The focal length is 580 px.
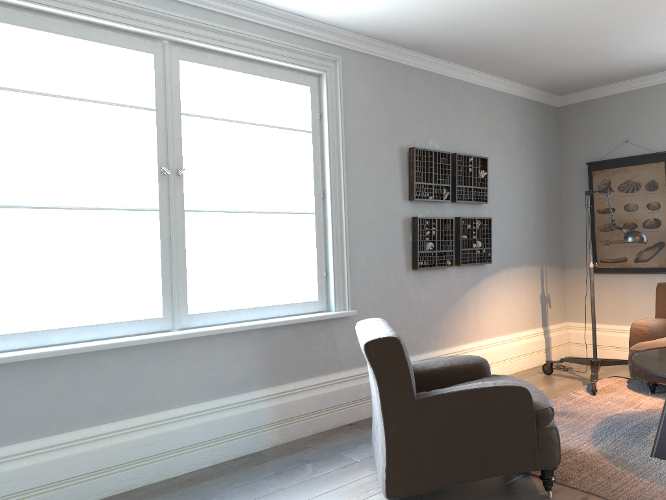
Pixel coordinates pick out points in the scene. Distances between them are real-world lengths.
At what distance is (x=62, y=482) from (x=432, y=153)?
3.38 meters

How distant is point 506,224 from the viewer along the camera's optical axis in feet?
17.9

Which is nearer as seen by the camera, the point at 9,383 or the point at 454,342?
the point at 9,383

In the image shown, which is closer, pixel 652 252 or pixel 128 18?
pixel 128 18

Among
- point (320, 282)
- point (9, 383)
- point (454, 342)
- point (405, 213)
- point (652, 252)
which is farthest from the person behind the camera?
point (652, 252)

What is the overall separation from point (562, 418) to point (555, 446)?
1.31m

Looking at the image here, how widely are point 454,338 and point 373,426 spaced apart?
1.85 meters

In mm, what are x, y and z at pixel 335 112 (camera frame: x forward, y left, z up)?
(4038, -20, 937)

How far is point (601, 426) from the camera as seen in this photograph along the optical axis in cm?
361

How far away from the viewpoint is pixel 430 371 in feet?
10.7

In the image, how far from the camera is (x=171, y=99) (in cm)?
328

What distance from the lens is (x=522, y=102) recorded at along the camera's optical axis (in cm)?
571

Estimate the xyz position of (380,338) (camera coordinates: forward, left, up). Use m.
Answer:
(2.63, -0.22, -0.42)

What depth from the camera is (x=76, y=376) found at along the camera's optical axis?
9.37 feet

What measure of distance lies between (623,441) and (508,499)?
1096mm

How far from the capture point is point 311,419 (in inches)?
148

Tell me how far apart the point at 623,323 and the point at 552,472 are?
140 inches

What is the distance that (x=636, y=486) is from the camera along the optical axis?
275 centimetres

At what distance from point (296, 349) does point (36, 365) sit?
5.13 feet

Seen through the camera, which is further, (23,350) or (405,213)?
(405,213)

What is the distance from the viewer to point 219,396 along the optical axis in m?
3.38

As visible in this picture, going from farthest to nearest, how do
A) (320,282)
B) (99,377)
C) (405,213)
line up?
(405,213) > (320,282) > (99,377)

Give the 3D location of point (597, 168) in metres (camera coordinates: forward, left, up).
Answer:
(5.82, -2.67, 0.78)
